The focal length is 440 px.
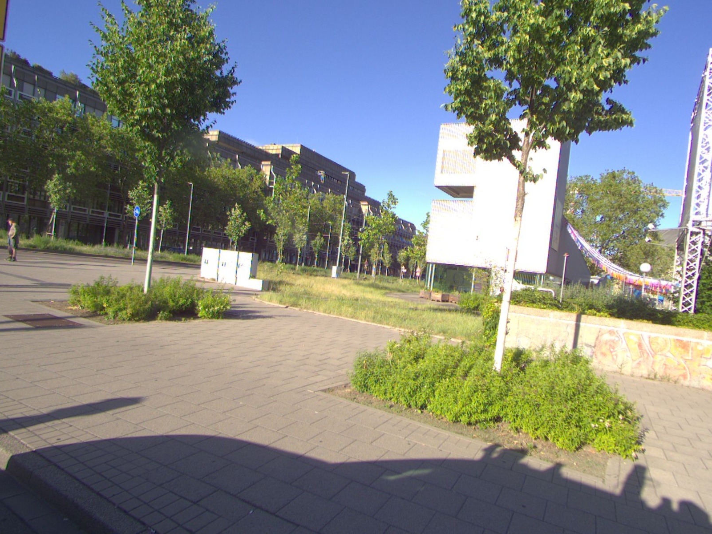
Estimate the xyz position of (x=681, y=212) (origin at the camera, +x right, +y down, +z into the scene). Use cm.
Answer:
(1279, -206, 1646)

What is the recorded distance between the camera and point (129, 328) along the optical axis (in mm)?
7261

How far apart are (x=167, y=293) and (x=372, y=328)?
428 cm

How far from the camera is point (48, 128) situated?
51.5 meters

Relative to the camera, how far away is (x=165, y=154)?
9.05m

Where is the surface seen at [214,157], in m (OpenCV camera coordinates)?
(-3.01, -2.24, 9.69)

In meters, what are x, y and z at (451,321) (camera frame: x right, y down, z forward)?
(2.88, 1.58, 12.97)

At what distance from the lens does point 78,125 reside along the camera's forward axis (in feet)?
180

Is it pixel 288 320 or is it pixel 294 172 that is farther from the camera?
pixel 294 172

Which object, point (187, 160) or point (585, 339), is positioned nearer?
point (585, 339)

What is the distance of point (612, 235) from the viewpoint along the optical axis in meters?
65.7

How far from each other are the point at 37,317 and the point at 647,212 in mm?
75961

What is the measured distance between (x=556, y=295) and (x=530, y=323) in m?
6.72

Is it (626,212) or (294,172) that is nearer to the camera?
(294,172)

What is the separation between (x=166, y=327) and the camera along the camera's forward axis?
756 cm

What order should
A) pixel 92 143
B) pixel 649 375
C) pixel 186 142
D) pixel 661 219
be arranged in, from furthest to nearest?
pixel 661 219, pixel 92 143, pixel 186 142, pixel 649 375

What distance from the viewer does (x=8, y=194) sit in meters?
57.6

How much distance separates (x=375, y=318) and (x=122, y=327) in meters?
5.63

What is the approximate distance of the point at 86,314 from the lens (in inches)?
322

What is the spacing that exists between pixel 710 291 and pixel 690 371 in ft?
27.3

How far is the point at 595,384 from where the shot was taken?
426 cm

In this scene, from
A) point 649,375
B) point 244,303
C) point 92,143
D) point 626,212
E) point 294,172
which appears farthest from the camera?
point 626,212

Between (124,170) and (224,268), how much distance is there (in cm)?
5308
